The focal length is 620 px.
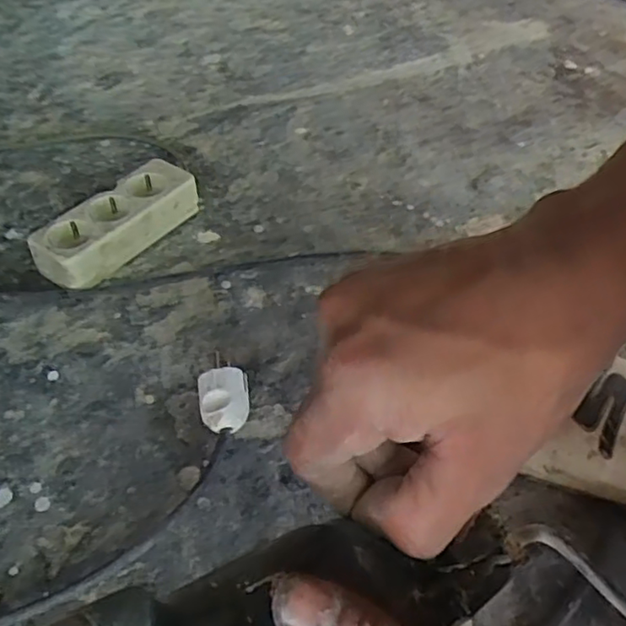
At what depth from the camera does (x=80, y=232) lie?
55.0 centimetres

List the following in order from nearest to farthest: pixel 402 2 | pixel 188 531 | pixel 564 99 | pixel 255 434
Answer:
1. pixel 188 531
2. pixel 255 434
3. pixel 564 99
4. pixel 402 2

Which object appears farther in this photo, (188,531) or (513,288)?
(188,531)

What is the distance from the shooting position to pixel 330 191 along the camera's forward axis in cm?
64.3

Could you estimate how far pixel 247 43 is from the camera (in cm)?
84.5

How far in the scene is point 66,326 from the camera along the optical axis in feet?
1.696

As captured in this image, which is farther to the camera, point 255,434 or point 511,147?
point 511,147

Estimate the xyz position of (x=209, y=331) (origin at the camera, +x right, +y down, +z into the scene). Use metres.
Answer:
(-0.086, 0.016, 0.514)

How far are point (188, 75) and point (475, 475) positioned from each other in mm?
726

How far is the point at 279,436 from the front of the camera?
460mm

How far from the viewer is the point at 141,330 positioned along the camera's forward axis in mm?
512

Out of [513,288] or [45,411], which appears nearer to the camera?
[513,288]

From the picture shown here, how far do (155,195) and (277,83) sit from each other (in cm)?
29.4

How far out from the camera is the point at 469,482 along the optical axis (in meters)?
0.189

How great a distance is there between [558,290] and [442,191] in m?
0.479

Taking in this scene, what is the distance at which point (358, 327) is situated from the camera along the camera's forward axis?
0.183m

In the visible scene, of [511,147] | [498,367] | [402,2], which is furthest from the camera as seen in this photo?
[402,2]

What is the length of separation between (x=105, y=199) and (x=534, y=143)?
0.470m

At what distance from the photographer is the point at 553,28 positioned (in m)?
0.905

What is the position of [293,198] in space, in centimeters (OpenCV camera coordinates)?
(-2.0, -11.7, 63.7)

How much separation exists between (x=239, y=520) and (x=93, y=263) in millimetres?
253

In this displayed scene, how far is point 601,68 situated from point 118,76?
2.079 ft

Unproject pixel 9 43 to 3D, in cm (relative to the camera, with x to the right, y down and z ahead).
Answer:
(-40.6, -36.1, 83.1)
